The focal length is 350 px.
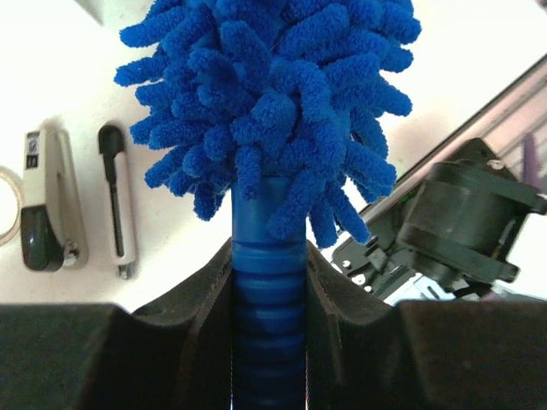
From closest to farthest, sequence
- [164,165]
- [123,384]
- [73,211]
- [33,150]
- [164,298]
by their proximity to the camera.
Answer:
[123,384]
[164,298]
[164,165]
[33,150]
[73,211]

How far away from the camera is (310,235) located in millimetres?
364

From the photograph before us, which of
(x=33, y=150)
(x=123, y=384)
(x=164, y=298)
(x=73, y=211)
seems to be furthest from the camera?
(x=73, y=211)

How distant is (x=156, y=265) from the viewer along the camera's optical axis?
0.381 meters

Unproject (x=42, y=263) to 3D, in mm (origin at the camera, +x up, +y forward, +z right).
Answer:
(-56, 329, -221)

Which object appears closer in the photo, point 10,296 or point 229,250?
point 229,250

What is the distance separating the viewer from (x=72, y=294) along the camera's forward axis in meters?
0.386

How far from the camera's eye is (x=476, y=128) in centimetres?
36.0

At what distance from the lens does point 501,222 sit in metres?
0.222

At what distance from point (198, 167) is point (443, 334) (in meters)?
0.082

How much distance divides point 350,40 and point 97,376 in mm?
98

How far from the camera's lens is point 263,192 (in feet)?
0.349

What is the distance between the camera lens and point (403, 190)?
0.364m

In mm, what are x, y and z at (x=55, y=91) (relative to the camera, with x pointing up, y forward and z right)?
(127, 382, -244)

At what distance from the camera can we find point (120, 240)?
375 mm

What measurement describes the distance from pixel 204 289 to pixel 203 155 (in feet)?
0.128

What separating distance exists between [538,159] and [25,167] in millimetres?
526

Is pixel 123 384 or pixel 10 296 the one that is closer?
pixel 123 384

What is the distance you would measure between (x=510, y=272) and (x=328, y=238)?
166 millimetres

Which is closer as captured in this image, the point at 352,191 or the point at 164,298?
the point at 164,298

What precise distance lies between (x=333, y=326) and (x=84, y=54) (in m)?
0.429

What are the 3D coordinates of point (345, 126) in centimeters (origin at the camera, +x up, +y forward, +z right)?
(2.4, 10.5, 2.2)

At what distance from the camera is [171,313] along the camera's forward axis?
72mm
